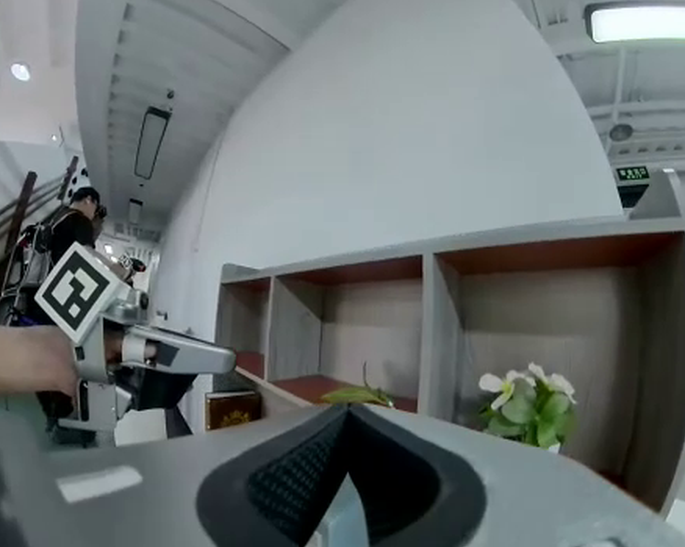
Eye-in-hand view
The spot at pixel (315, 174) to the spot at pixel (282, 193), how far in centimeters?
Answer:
17.0
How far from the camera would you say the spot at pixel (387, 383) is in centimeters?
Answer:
38.5
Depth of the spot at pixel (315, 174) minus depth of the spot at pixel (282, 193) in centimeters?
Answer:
-11.4
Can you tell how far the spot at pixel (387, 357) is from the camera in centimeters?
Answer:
39.7
